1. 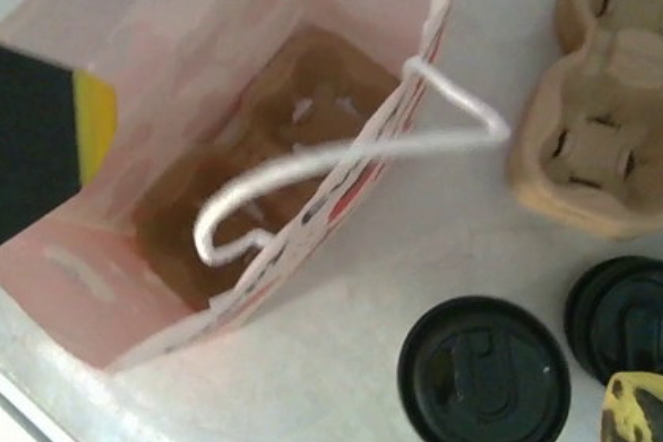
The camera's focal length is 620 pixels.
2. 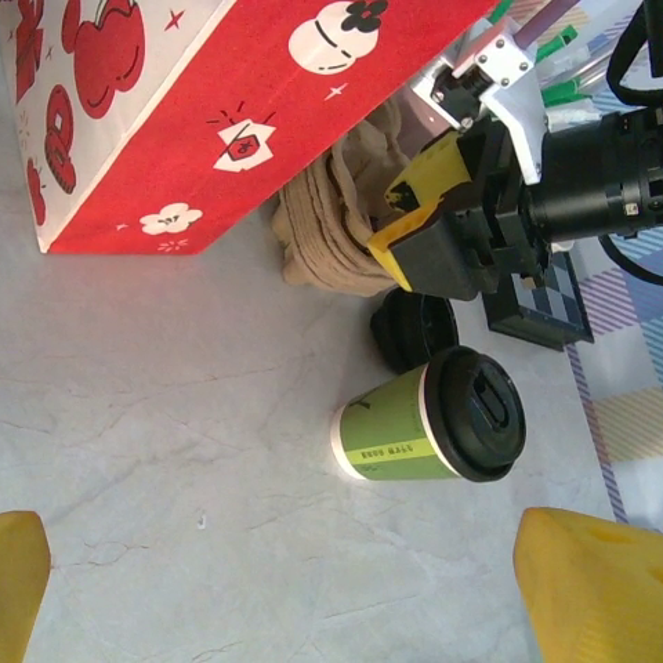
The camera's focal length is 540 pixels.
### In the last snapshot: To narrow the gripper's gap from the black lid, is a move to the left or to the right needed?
right

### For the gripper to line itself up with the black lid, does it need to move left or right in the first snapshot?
right

